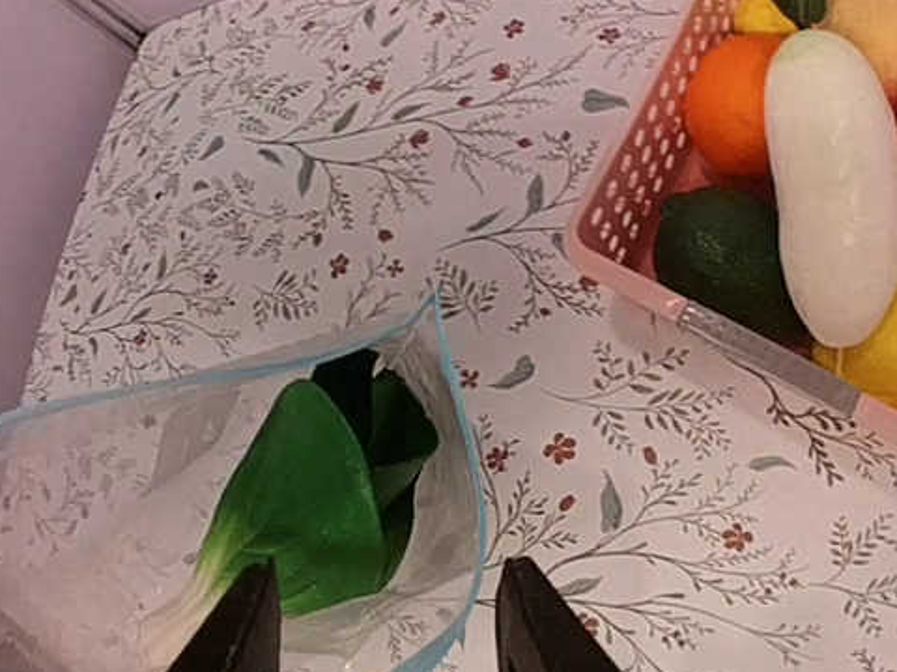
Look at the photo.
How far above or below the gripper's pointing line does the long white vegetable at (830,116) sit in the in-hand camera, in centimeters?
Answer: 5.4cm up.
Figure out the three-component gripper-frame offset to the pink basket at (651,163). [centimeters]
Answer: 13.7cm right; 0.5cm up; 22.8cm forward.
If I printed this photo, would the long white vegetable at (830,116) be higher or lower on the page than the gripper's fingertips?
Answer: Higher.
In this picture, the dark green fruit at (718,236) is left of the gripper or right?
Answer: Right.
